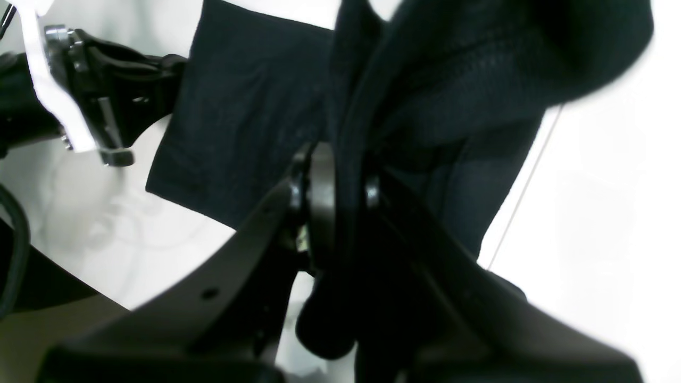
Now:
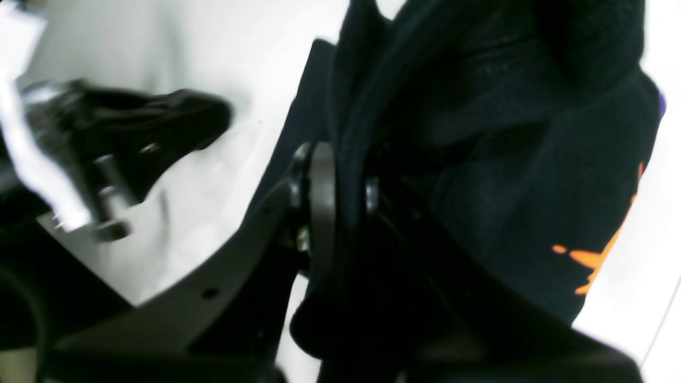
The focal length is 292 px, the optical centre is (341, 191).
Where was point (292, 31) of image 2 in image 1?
out of view
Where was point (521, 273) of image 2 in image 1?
hidden
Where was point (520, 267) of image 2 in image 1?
hidden
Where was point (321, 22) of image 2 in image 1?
out of view
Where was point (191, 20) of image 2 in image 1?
out of view
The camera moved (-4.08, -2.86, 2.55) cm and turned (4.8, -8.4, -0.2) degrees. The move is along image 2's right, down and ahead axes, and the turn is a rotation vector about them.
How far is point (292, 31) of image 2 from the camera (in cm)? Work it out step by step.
In image 1: out of view, so can't triangulate
Depth ≈ 25.5 cm
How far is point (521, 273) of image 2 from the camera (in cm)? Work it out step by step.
In image 1: hidden, so can't triangulate
Depth ≈ 16.6 cm
